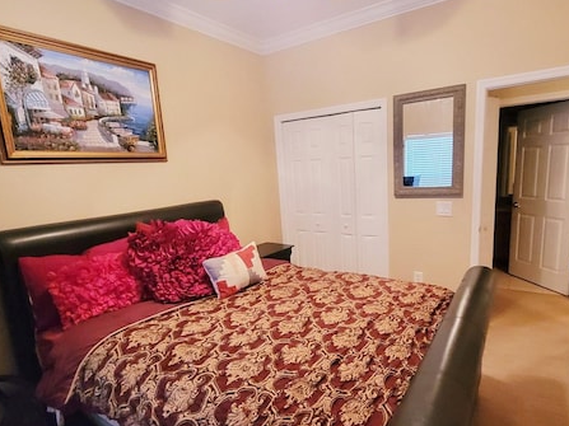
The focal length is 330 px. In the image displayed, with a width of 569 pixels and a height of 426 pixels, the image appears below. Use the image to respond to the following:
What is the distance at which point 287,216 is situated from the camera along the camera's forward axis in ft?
12.5

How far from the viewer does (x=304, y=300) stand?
72.6 inches

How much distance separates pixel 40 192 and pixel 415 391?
2.33m

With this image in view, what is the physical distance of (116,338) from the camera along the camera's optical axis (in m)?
1.55

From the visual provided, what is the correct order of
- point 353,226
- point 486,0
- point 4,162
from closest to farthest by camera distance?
point 4,162 → point 486,0 → point 353,226

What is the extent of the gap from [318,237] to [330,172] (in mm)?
729

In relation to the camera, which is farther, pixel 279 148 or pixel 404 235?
pixel 279 148

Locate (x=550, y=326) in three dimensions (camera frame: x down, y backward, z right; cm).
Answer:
(102, -267, 239)

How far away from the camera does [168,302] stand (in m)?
1.94

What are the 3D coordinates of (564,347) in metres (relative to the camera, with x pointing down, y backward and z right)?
(1.06, -2.33, 2.21)

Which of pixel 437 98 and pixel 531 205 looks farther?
pixel 531 205

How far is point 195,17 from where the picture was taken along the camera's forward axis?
9.67 feet

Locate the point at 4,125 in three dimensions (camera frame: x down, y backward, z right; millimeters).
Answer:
(-477, -2001, -1543)

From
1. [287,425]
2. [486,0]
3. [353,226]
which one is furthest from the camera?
[353,226]

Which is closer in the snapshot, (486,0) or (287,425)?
(287,425)

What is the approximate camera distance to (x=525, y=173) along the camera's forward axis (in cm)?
377

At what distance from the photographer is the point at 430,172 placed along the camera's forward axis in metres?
2.80

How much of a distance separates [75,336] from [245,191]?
2.09 m

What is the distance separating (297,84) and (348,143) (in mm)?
842

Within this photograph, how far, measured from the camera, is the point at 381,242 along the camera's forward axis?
314 cm

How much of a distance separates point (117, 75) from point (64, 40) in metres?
0.33

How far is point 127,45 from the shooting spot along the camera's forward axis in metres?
2.59

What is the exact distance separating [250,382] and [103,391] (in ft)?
2.22
